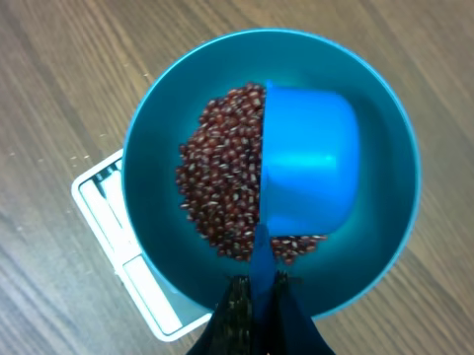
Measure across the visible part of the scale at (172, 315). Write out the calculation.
Physical size ≈ 15.3 cm
Edge pixels: (93, 166), (184, 334)
Size in pixels = √((184 - 93)² + (334 - 166)²) = 191 px
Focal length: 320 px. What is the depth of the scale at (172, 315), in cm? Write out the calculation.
Depth = focal length × physical size / size in pixels = 320 × 15.3 / 191 = 25.6 cm
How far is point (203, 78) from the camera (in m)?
0.206
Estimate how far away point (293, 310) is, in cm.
7.0
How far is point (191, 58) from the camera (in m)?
0.185
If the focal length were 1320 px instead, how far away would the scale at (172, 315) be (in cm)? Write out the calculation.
Depth = focal length × physical size / size in pixels = 1320 × 15.3 / 191 = 105.7 cm
